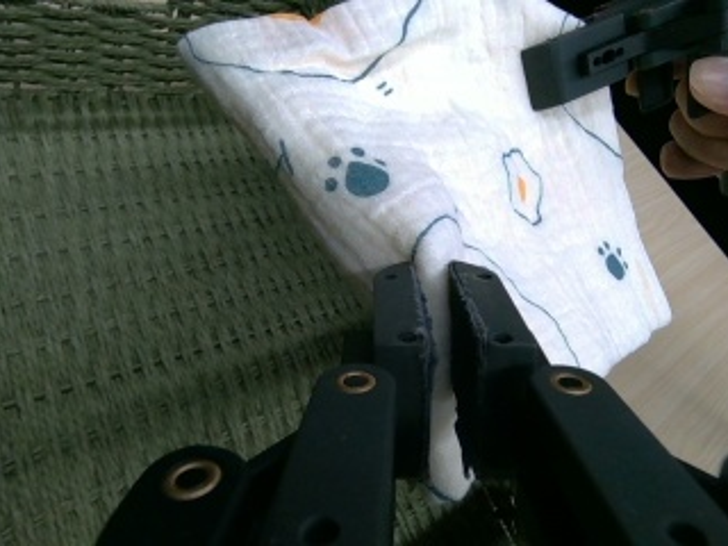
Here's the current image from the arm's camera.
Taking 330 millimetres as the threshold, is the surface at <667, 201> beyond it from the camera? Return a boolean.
true
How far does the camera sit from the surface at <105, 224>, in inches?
about 11.4 inches
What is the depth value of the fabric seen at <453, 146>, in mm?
about 172 millimetres
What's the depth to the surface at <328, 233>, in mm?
about 132 millimetres
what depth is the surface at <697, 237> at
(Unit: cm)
about 58.8 centimetres
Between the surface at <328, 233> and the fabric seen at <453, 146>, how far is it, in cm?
about 6.6 centimetres
